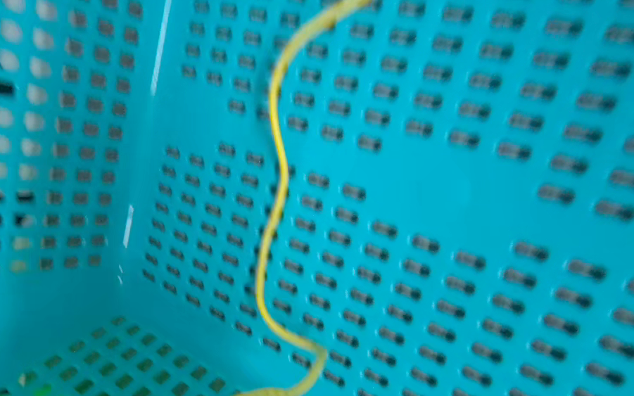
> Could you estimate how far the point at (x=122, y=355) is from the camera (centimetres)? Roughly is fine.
About 20 centimetres.
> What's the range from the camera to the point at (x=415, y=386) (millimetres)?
I'd say 185 millimetres.
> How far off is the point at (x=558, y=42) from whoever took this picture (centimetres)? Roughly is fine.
About 17 centimetres from the camera.
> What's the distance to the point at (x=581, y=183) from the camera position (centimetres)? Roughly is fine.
The point at (x=581, y=183) sits about 17 centimetres away.
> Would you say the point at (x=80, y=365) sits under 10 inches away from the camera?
Yes.
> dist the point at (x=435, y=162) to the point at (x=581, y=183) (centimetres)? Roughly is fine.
I'd say 4 centimetres.
